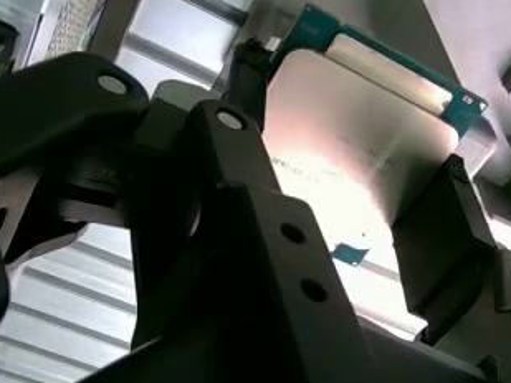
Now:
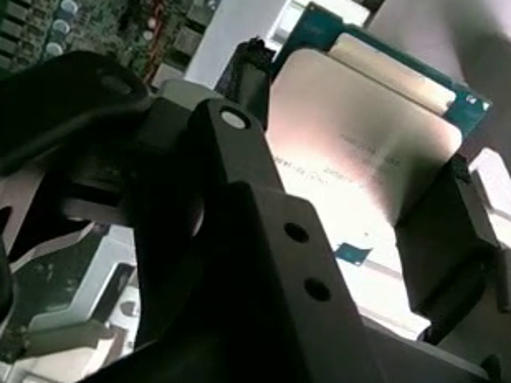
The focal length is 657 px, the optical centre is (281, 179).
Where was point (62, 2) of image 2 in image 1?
out of view
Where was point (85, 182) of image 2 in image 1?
on the gripper
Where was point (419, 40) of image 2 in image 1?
out of view
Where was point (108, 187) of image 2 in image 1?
on the gripper
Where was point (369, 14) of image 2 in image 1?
out of view
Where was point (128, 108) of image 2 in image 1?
on the gripper
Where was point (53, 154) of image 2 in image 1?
on the gripper
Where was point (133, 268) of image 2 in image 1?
out of view
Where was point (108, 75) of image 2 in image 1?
on the gripper
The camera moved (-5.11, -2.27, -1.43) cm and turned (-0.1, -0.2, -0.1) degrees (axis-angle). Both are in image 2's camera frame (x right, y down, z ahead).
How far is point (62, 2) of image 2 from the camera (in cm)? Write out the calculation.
In image 1: out of view, so can't triangulate
Estimated depth ≈ 32.2 cm
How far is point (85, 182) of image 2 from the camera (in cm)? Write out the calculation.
In image 1: it moves with the camera, so can't triangulate
Estimated depth ≈ 10.6 cm
